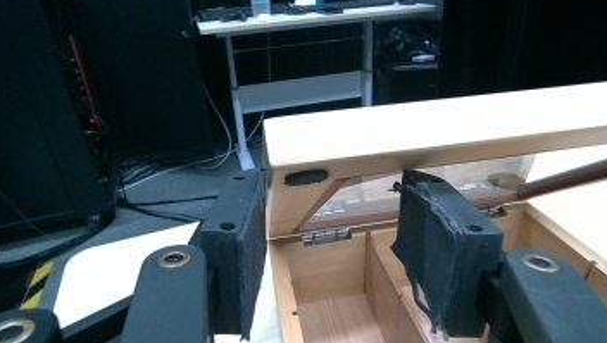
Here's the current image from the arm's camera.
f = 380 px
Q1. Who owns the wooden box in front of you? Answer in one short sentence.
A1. I can't tell who owns the box from this photo.

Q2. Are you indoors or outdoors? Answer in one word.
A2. Indoors

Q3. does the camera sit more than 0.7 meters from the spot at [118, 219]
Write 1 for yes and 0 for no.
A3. 1

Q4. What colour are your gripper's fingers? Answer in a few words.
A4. Black or dark grey

